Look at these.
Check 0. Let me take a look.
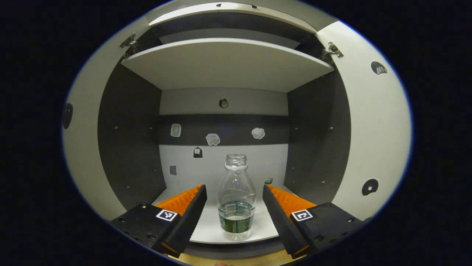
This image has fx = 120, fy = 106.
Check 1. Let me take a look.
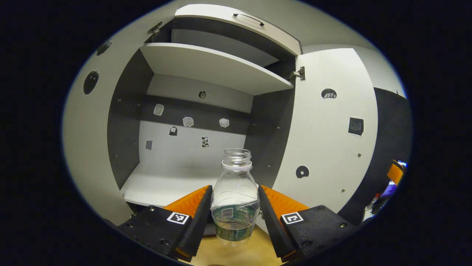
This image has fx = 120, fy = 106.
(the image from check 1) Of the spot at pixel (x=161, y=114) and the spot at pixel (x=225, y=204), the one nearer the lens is the spot at pixel (x=225, y=204).
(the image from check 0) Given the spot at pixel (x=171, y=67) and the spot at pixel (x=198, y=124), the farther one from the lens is the spot at pixel (x=198, y=124).
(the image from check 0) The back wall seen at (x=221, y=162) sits 36.2 centimetres from the camera.
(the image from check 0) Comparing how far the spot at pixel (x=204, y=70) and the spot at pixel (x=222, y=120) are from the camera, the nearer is the spot at pixel (x=204, y=70).
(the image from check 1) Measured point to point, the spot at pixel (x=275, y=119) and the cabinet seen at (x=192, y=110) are 31.7 centimetres apart.
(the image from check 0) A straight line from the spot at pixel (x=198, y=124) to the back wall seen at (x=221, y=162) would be 15.6 centimetres long.
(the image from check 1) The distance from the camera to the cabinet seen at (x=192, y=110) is 43.0 centimetres.
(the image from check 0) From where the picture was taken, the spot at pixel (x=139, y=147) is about 23.5 centimetres away.
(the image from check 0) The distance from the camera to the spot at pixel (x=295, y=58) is 17.2 centimetres.
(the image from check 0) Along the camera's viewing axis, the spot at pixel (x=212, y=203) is 30.4 centimetres out.
